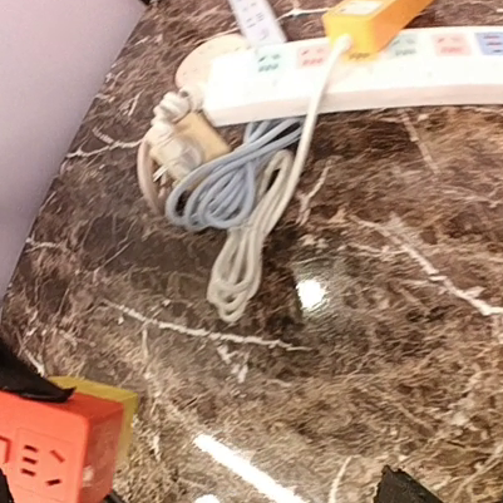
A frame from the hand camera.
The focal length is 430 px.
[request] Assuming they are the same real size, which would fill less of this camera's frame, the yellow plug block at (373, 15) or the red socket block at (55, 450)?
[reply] The yellow plug block.
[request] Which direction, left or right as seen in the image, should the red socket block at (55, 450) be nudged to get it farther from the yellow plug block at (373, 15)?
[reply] Left.
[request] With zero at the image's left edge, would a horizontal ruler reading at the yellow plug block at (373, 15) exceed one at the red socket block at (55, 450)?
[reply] Yes.
